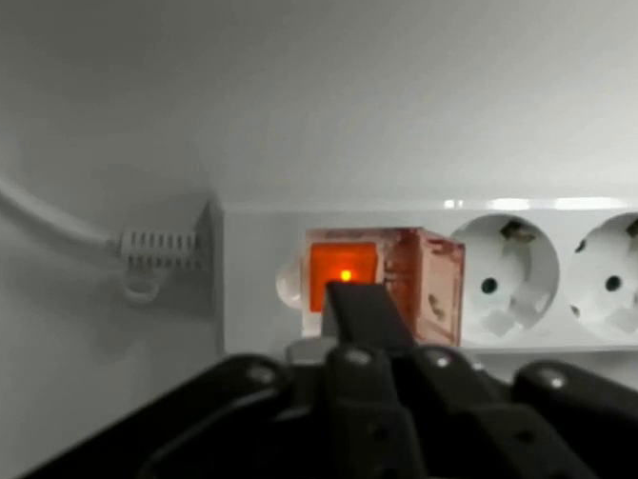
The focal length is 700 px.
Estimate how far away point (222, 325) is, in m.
0.216
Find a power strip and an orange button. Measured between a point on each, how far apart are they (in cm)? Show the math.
Power strip: at (625, 274), depth ≈ 23.4 cm
Orange button: at (341, 260), depth ≈ 21.6 cm
Difference across the image ≈ 9.8 cm
Depth difference = 23.4 - 21.6 = 1.8 cm
Distance = √(difference across the image² + depth difference²) = √(9.8² + 1.8²) = 10.0 cm
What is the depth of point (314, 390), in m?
0.126
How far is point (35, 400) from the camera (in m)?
0.254
